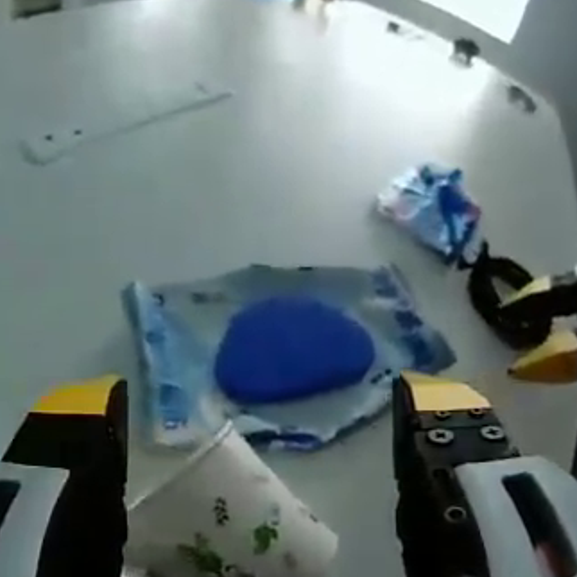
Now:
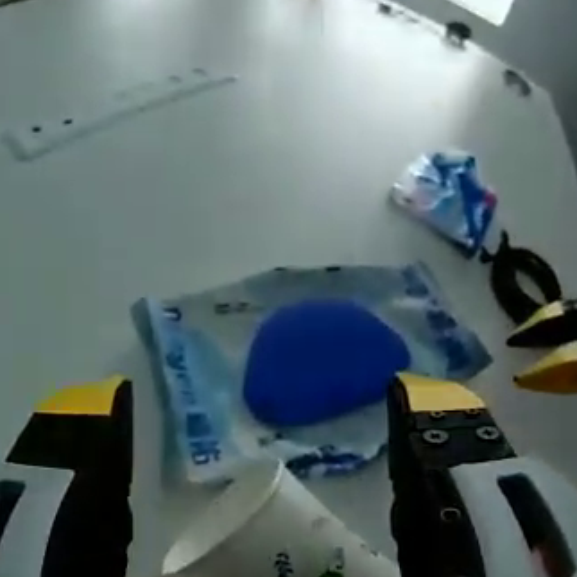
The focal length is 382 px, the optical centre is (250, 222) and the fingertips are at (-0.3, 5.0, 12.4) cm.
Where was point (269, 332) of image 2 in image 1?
[242, 322]
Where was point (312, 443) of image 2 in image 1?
[275, 422]
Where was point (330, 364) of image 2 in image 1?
[296, 352]
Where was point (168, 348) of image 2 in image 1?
[150, 327]
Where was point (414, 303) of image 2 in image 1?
[384, 303]
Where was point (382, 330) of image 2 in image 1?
[349, 326]
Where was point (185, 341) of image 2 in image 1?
[166, 323]
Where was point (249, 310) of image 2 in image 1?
[225, 302]
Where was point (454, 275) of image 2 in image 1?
[427, 279]
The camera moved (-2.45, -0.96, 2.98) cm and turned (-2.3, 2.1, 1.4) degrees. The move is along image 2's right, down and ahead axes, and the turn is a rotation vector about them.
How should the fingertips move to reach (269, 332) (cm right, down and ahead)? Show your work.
Match in image 1: (242, 322)
Lens distortion: small
Without the rotation = (242, 322) rotated by (2.3, -2.1, -1.4) degrees = (230, 306)
Parallax in x = 230 − 269 = -39 px
Pixels from centre = 230 − 250 = -20 px
Depth = (focal length × move right − pixels from centre × move ahead) / parallax = (382 × (-2.45) − (-20) × 2.98) / (-39) = (-935.9 − (-59.6)) / (-39) = -876.3 / (-39) = 22.5 cm
Right of the camera = (x − centre x) × depth / focal length = (269 − 250) × 22.5 / 382 = 1.1 cm
Down from the camera = (y − centre y) × depth / focal length = (332 − 222) × 22.5 / 382 = 6.5 cm
Offset = (right, down, depth) − fingertips = (1.1, 6.5, 22.5) − (-0.3, 5.0, 12.4) = (1.4, 1.5, 10.1) cm
Would the fingertips close on that exact spot? no
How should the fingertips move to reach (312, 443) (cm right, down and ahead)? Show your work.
Match in image 1: (275, 422)
Lens distortion: too large to triangulate
Depth by eye ≈ 18.0 cm
Right of the camera ≈ 3.3 cm
Down from the camera ≈ 11.9 cm
Offset = (right, down, depth) − fingertips = (3.3, 11.9, 18.0) − (-0.3, 5.0, 12.4) = (3.6, 6.9, 5.6) cm
Would the fingertips close on that exact spot? no
